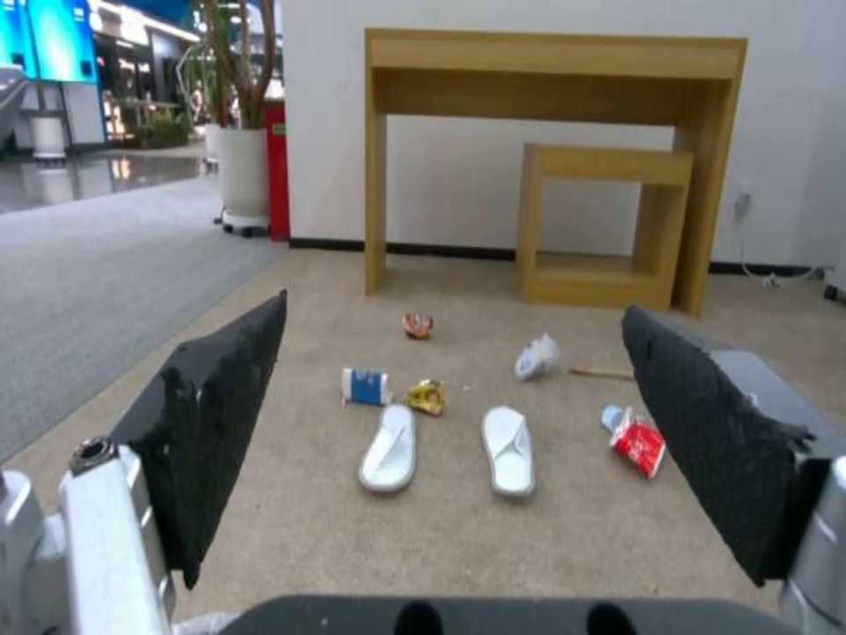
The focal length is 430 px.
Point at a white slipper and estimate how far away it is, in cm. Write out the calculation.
Pixel: (507, 435)
Opposite edges: (488, 456), (531, 447)
Apparent span = √((531 − 488)² + (456 − 447)²) = 44 px
Physical span ≈ 9.3 cm
Depth = focal length × physical span ÷ apparent span = 430 × 9.3 ÷ 44 = 90.9 cm
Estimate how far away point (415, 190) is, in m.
2.204
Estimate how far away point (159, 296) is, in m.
1.627
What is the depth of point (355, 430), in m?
0.959
